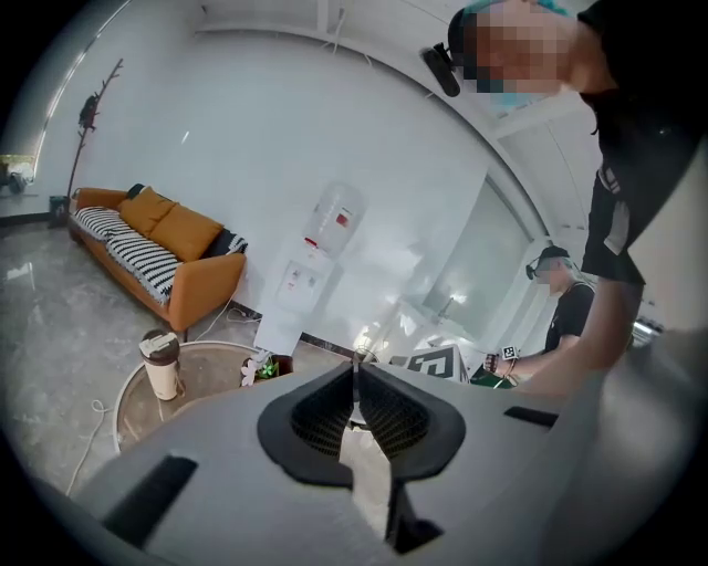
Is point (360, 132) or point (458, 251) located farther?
point (458, 251)

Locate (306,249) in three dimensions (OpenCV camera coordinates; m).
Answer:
(-0.295, -0.206, 1.022)

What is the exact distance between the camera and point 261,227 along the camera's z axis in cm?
122.0

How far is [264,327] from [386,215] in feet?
4.310

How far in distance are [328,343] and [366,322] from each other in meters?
0.435

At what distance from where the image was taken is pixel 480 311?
76.72 inches

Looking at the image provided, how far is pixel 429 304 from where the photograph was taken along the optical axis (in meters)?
1.741

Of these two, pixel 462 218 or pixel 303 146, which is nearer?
pixel 303 146

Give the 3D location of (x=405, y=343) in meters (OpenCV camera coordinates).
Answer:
(0.425, 0.505, 1.288)

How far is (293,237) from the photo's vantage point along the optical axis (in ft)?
4.209

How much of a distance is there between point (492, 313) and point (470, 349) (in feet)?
4.324

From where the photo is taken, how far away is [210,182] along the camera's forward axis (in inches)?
40.71

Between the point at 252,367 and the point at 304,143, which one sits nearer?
the point at 252,367

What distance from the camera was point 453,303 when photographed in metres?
1.808

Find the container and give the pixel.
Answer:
(163, 365)

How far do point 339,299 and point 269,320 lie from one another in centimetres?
61.4

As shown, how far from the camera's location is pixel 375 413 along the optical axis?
82 millimetres

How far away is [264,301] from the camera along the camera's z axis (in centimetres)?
137.9
